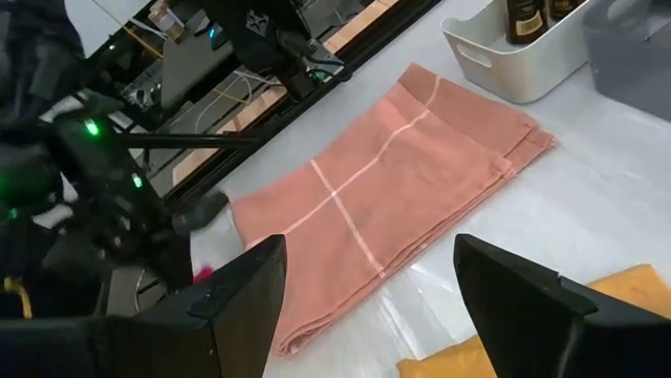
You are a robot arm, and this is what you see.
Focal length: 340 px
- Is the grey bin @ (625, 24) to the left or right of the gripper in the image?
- Right.
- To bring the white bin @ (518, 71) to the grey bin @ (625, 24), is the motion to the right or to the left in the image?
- Right.
